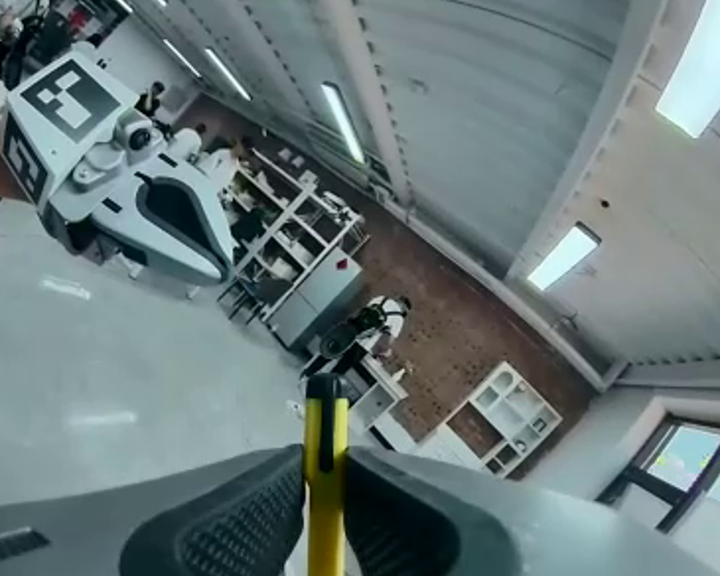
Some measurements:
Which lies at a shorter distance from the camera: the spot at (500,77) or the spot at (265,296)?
The spot at (500,77)
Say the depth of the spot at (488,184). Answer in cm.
327 centimeters
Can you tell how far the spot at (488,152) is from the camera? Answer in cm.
283 centimeters
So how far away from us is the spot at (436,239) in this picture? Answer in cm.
477 centimeters
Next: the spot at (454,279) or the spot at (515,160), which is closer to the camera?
The spot at (515,160)
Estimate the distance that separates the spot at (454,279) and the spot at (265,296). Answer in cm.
300 centimeters
